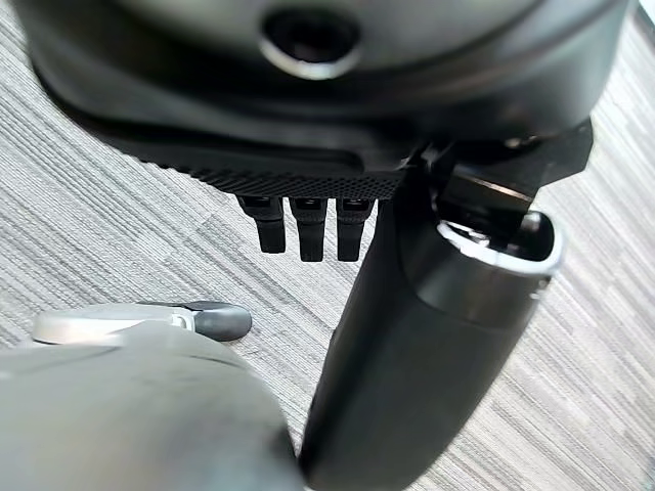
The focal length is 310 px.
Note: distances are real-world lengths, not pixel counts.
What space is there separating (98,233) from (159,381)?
1.639 feet

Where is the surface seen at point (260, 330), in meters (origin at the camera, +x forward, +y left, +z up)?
(0.615, 0.163, -0.146)

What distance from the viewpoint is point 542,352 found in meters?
0.883

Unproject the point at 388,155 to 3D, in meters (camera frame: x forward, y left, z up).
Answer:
(0.064, -0.009, 0.021)

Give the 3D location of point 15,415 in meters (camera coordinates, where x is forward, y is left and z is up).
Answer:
(0.118, 0.128, -0.062)

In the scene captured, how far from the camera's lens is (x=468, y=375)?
2.91 inches

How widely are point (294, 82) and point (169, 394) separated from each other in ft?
0.536

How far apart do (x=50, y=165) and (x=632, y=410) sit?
5.508ft

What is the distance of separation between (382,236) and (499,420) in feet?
3.054

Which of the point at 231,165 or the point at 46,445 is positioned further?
the point at 46,445

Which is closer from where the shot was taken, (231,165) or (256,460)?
(231,165)

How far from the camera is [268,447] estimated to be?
0.403ft

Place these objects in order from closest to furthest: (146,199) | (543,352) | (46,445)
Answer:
(46,445), (146,199), (543,352)

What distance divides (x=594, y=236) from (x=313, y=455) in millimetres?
1262

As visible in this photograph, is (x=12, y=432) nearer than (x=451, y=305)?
No

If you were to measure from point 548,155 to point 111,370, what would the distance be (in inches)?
8.91

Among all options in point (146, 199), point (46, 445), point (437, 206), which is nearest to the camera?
point (437, 206)

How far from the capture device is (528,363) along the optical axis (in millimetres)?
859

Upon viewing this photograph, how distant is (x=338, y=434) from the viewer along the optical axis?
0.085 meters

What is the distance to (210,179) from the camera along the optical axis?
0.251ft

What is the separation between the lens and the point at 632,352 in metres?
1.048

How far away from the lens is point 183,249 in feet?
1.891

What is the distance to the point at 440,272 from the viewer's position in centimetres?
6.5
